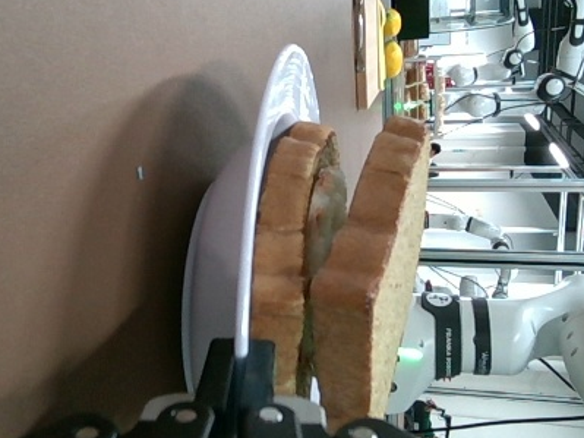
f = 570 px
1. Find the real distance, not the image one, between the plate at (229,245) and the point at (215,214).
15 mm
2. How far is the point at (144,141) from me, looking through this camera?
187 mm
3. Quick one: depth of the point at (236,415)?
144 mm
